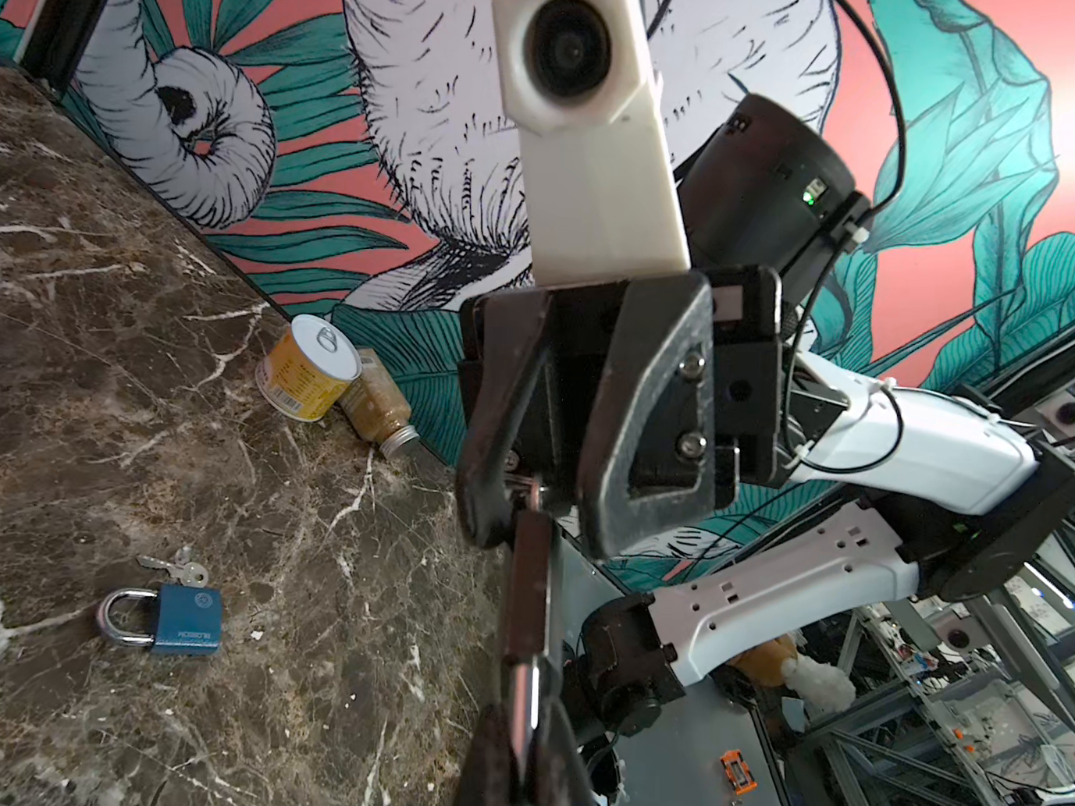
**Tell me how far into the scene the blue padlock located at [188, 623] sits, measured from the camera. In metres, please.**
0.309 m

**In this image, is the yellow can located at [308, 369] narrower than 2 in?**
no

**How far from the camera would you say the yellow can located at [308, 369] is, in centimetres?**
47.4 cm

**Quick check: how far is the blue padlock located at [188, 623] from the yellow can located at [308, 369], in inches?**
9.0 in

